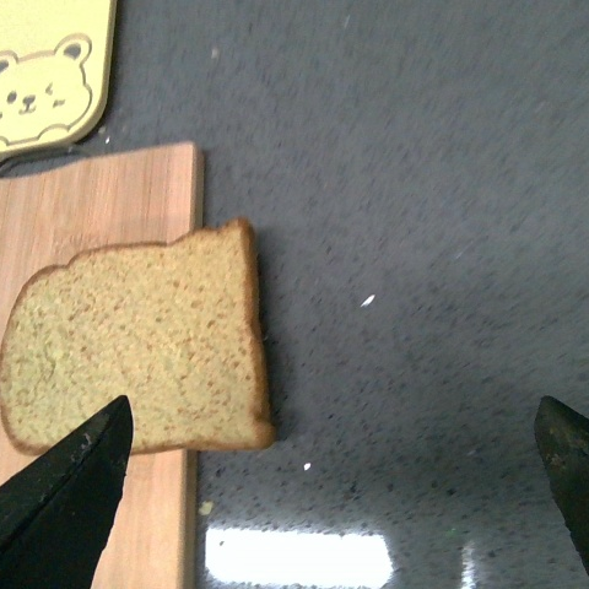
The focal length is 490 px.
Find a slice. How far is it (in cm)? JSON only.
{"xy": [152, 324], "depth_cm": 24.9}
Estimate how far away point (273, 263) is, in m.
0.28
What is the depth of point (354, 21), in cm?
31.9
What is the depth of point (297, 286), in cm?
27.1
